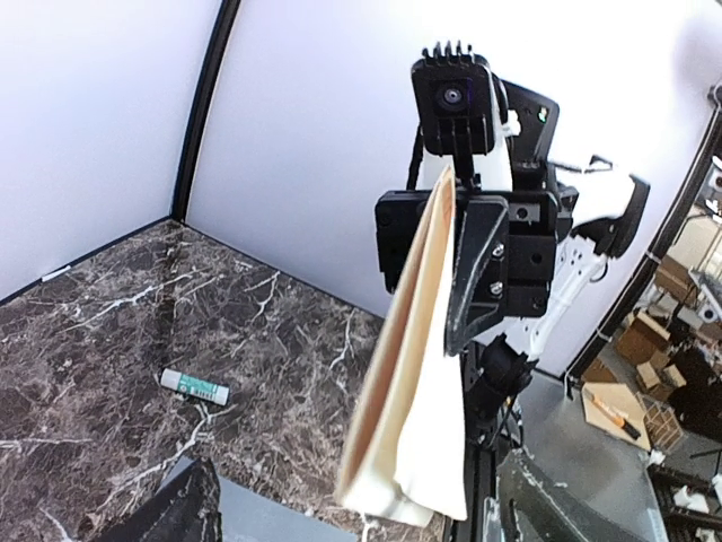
1. When you look at this photo, can you tell me which of the two, the spot at pixel (518, 61) or the spot at pixel (432, 66), is positioned farther away from the camera that took it?
The spot at pixel (518, 61).
2. When you look at this photo, can you tell me which of the two, the spot at pixel (86, 159) or the spot at pixel (239, 165), is positioned farther away from the camera that took it?
The spot at pixel (239, 165).
3. When you look at this photo, can you tell me which of the two, the spot at pixel (236, 167) or the spot at pixel (19, 296), is positioned farther away from the camera that took it?
The spot at pixel (236, 167).
4. If you measured straight from the spot at pixel (240, 99) to the spot at pixel (86, 159) with a ruler, what would you get? No need to be exact. Say it as you would aloud.
Thirty-six centimetres.
5. Tell me the distance from the viewpoint to the spot at pixel (240, 99). No need to be exact. Say it as you would aloud.
Seventy-six centimetres.
6. how far apart the spot at pixel (432, 66) and the spot at pixel (19, 296)
No need to be exact. Say it as you would aloud.
Sixty-five centimetres.
